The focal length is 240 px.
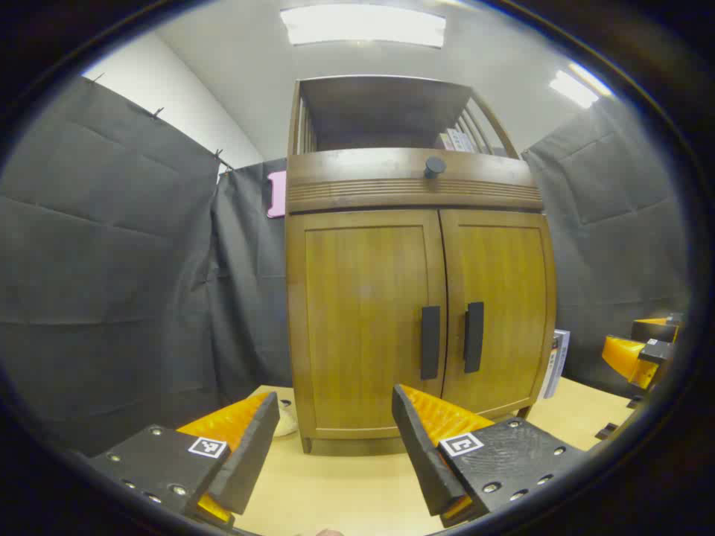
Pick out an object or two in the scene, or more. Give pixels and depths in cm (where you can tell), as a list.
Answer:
- table (335,484)
- shoe cabinet (417,298): 28.5 cm

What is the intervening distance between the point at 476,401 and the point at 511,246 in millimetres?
272

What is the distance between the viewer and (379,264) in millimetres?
282

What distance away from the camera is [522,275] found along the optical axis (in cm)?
30.2

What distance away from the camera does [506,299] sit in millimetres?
297

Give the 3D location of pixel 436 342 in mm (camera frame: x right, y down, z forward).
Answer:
(99, 101, 269)

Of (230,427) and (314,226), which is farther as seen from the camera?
(314,226)

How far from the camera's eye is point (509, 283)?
299 millimetres

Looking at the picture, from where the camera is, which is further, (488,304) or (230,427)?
(488,304)

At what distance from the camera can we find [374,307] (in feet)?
0.91

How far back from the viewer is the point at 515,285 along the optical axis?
0.30m

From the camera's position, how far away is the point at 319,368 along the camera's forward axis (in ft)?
0.87

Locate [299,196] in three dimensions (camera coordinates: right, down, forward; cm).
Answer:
(-6.9, -10.0, 27.6)

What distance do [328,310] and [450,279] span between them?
0.16 metres

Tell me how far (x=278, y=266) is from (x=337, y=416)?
2.221ft

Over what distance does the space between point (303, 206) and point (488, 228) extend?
256mm

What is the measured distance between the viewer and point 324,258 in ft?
0.90
